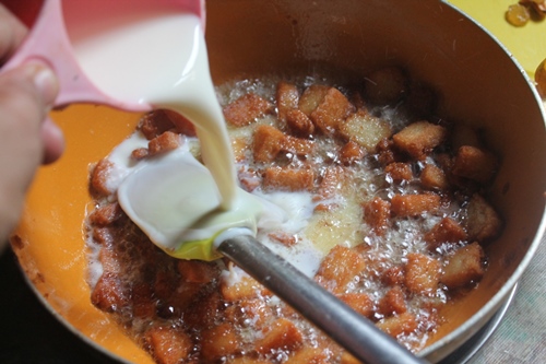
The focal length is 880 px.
How long is the fried bread cube @ (288,179) in actual size? In cm, please. Just the number.

2

What's the camera's distance to the fried bread cube @ (288,179)? In cm, please. Just the number.

37

